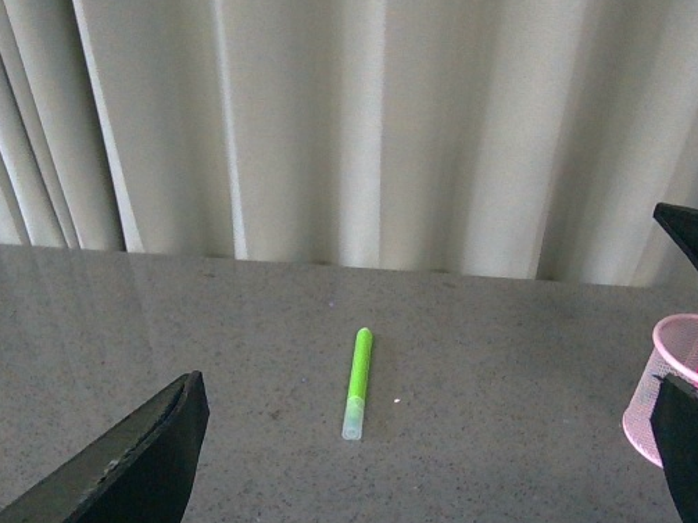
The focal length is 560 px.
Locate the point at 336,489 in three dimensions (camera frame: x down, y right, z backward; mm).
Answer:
(166, -9, -399)

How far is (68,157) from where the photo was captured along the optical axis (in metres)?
0.627

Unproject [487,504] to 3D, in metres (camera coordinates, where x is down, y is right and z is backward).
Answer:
(0.175, 0.100, -0.388)

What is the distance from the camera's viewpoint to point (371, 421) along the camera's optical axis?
45.7cm

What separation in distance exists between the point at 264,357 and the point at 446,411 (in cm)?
17.9

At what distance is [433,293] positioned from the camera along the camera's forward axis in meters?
0.637

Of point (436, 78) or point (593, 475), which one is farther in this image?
point (436, 78)

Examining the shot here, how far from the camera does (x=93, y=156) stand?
2.116 ft

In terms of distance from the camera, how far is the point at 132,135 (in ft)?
2.010

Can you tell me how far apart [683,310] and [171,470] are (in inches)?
26.56

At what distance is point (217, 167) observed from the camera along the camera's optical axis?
66.0 centimetres

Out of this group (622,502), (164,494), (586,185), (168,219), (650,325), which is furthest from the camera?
(168,219)

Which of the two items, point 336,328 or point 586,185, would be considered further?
point 586,185

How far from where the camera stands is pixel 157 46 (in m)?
0.585

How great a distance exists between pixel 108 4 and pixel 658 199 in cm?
59.6

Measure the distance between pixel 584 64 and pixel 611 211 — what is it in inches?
6.91

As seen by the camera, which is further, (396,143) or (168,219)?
(168,219)

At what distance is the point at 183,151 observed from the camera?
655mm

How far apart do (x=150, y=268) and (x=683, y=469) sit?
25.76 inches

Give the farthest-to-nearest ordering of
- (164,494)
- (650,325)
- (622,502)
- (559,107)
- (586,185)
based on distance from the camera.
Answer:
(586,185)
(650,325)
(559,107)
(622,502)
(164,494)

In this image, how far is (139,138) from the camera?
618 millimetres

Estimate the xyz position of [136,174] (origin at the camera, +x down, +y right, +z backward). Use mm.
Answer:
(-98, -238, -635)

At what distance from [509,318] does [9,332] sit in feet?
1.689
